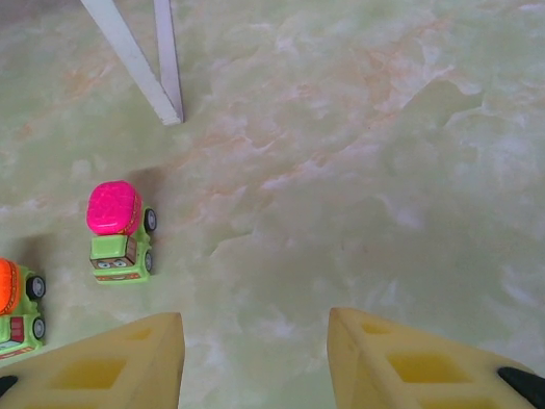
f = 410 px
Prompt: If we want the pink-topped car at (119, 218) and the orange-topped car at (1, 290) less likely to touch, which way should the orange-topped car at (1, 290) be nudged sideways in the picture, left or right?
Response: left

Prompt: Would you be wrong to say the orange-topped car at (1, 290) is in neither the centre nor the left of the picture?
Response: yes

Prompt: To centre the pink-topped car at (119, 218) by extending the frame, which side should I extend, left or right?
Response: left

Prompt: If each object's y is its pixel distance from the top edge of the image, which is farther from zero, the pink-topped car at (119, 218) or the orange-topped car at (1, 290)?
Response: the orange-topped car

